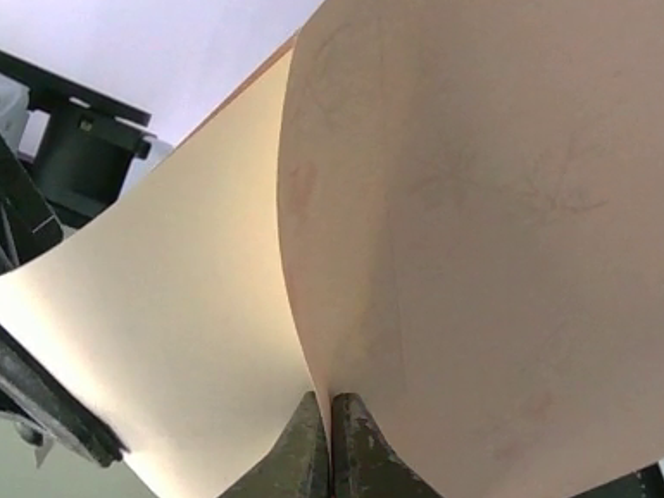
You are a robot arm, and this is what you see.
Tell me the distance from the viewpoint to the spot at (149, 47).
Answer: 77.5 centimetres
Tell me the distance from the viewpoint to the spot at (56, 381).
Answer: 14.3 centimetres
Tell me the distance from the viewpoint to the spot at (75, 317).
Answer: 13.4 centimetres
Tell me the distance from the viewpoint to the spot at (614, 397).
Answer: 17.5 centimetres
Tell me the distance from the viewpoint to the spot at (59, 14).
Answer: 75.7 centimetres
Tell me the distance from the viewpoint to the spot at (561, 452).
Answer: 17.7 centimetres
